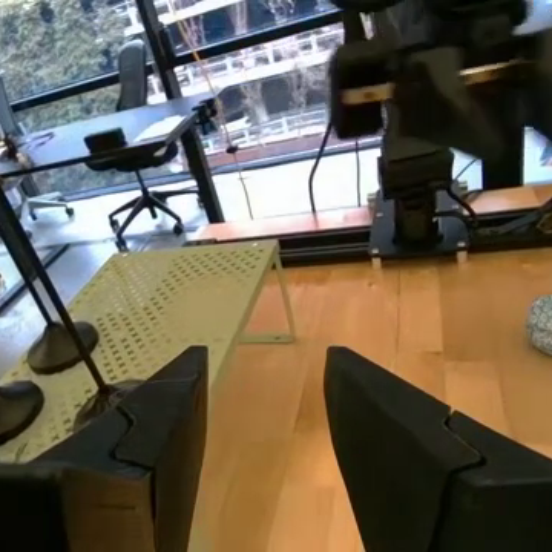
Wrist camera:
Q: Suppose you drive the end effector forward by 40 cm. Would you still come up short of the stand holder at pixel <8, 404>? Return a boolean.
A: false
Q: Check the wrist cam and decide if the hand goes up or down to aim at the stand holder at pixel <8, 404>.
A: down
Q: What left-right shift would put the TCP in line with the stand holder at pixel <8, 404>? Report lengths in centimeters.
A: left: 18.1
